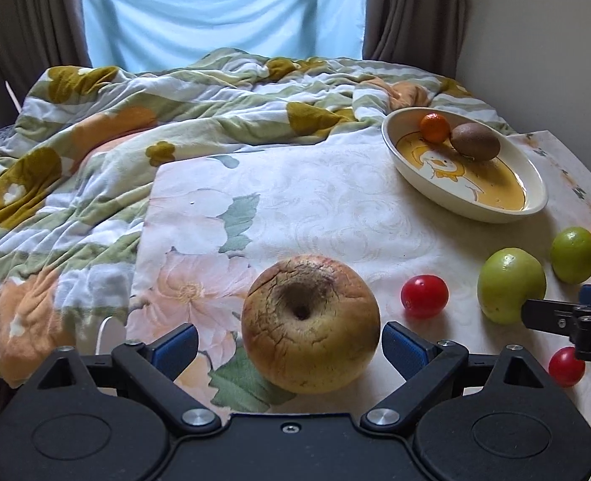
From where this photo was taken, how far away is the wrinkled apple at pixel column 309, row 323? Measure in millimeters. Return JSON. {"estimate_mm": 135}
Is the point at column 538, row 248 at a shallower depth than the point at column 487, row 323? Return JSON. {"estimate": false}
Is the point at column 329, row 107 at less than 320 mm from the camera? Return JSON. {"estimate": false}
Need depth of the point at column 86, row 191 from the camera. Measure in millimeters. Return JSON. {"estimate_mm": 551}
